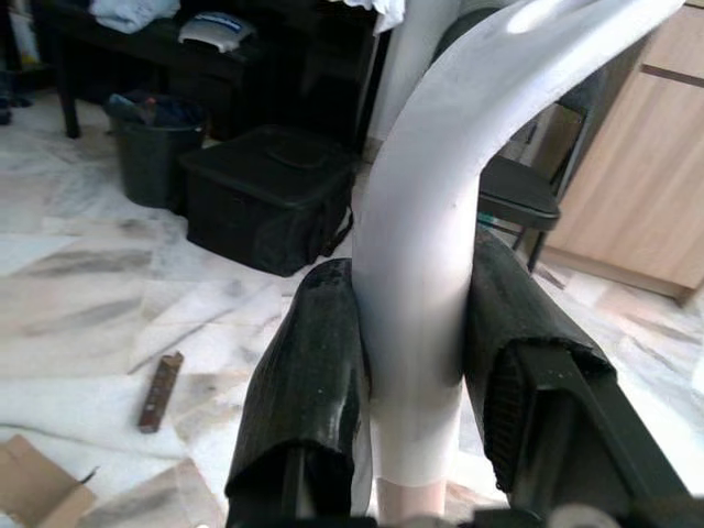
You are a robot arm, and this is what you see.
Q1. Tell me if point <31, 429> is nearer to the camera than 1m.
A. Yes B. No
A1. A

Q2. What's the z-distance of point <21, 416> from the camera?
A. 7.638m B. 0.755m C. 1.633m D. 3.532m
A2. B

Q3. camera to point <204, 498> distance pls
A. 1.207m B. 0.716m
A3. B

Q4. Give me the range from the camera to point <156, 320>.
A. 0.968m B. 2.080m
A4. A

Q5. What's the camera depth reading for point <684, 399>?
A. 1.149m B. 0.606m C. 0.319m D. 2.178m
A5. A

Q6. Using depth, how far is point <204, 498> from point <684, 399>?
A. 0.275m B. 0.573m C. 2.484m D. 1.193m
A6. D

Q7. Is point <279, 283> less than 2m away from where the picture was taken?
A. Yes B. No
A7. A

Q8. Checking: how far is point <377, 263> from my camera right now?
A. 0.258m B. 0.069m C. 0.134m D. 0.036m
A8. B

